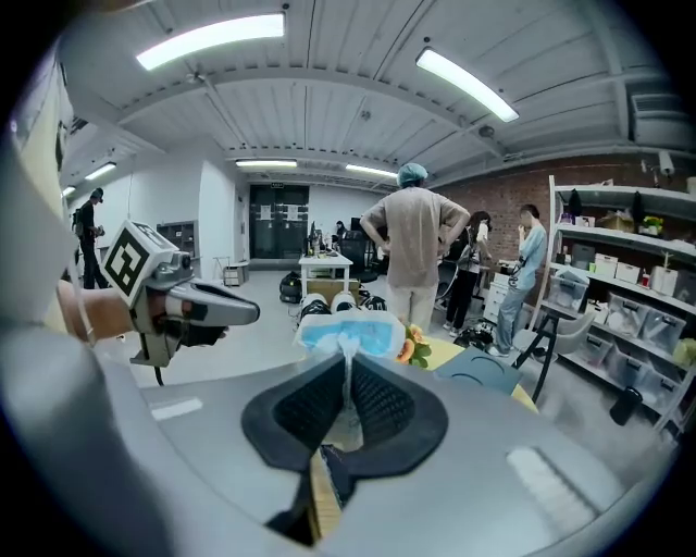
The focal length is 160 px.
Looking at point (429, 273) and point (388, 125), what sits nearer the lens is point (429, 273).
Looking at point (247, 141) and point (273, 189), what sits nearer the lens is point (247, 141).
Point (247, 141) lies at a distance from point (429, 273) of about 386 cm.
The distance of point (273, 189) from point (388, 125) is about 409 cm.
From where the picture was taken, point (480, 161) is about 242 cm away.
